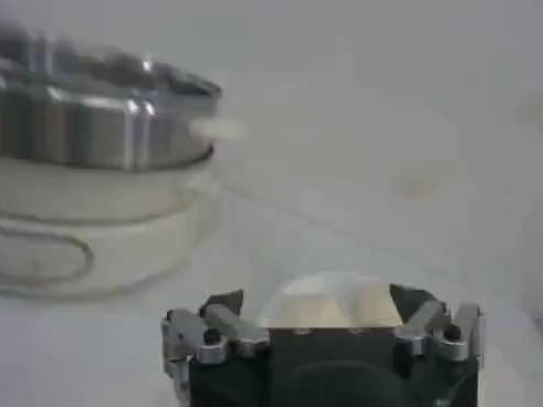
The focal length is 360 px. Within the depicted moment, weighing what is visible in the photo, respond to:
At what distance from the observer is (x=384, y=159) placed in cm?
61.5

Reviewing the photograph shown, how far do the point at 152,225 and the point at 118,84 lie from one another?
251 millimetres

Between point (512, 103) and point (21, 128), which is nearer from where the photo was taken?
point (21, 128)

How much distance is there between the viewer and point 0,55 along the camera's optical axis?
46.4cm

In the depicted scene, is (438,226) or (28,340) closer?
(28,340)

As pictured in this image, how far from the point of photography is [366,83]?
0.59 metres

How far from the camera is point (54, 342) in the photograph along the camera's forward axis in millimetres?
335

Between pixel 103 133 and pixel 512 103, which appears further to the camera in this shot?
pixel 512 103

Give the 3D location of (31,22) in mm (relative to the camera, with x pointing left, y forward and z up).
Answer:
(508, 812, 384)

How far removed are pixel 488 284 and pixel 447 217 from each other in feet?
0.49

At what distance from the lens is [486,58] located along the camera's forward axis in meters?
0.51

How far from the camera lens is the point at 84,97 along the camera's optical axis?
30.5 centimetres

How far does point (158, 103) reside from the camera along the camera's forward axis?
0.35 m

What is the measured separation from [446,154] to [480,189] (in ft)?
0.27

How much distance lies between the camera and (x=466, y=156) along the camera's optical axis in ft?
1.85

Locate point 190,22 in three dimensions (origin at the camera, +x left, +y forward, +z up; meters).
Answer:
(0.149, 0.690, 0.337)

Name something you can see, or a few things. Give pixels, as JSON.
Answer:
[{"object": "rounded bun", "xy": [327, 304]}]

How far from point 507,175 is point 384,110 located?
0.23 meters
